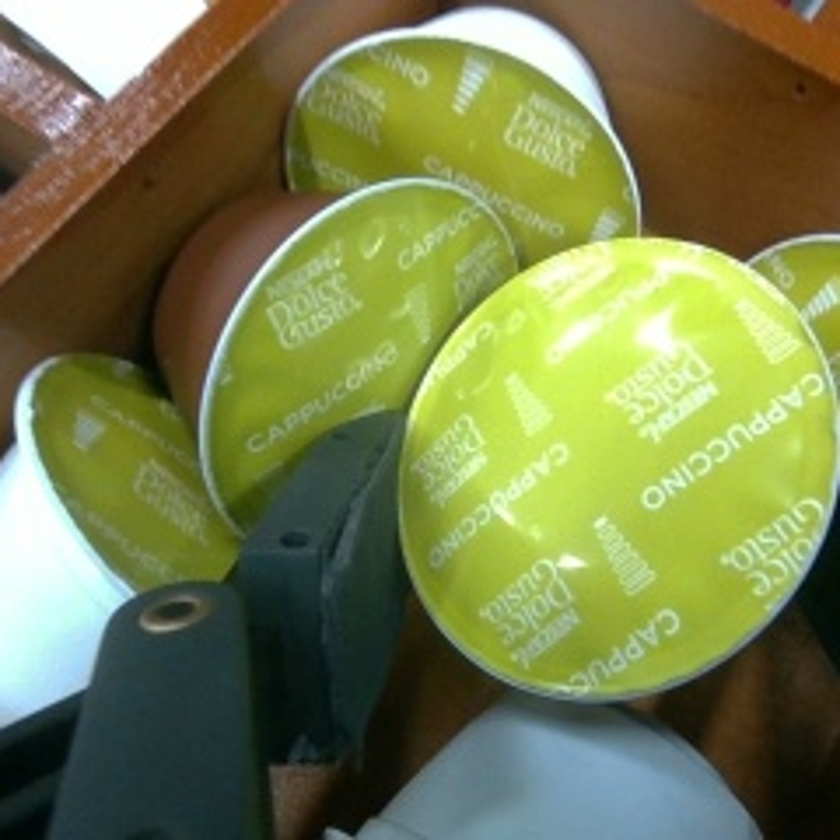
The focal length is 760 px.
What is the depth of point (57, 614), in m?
0.07
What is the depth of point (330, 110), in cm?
10.3
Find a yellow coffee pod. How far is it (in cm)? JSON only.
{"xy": [621, 453], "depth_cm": 7.4}
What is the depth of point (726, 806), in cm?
8.1
